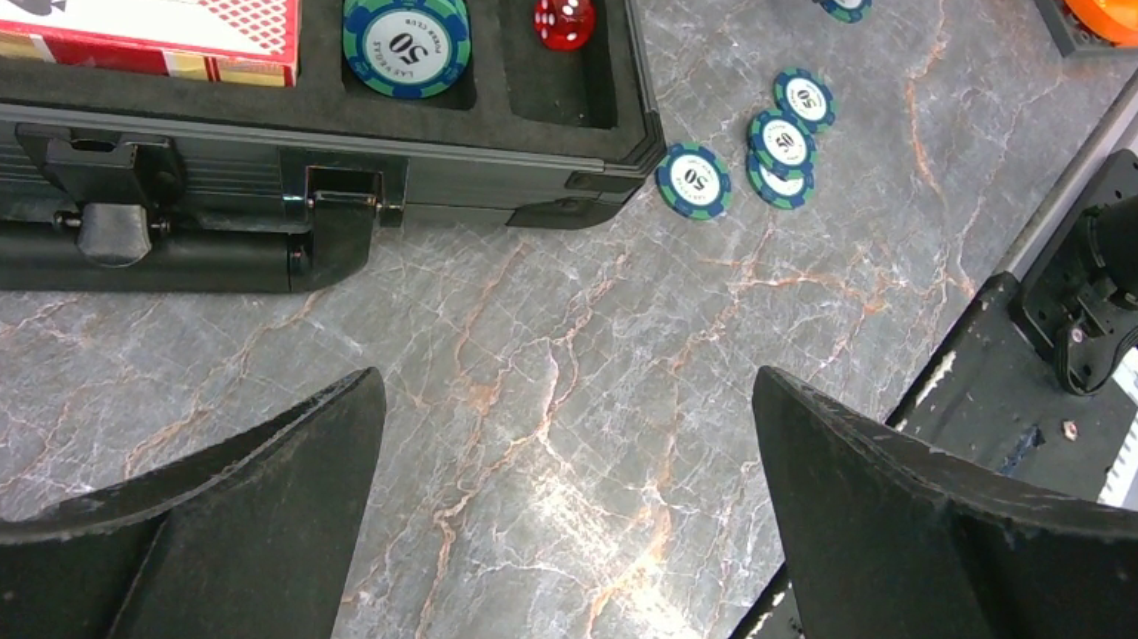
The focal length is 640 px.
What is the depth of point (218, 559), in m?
0.080
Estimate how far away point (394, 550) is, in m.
0.217
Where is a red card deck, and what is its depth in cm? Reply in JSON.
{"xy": [150, 11], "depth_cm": 16.8}
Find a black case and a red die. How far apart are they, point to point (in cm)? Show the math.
Black case: pixel (107, 166), depth: about 16.0 cm
Red die: pixel (564, 6), depth: about 24.1 cm
Difference in the image plane: about 13.8 cm
Depth difference = 24.1 - 16.0 = 8.1 cm
Straight-line distance = sqrt(difference in the image plane^2 + depth difference^2) = sqrt(13.8^2 + 8.1^2) = 16.0 cm
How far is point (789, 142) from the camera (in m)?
0.330
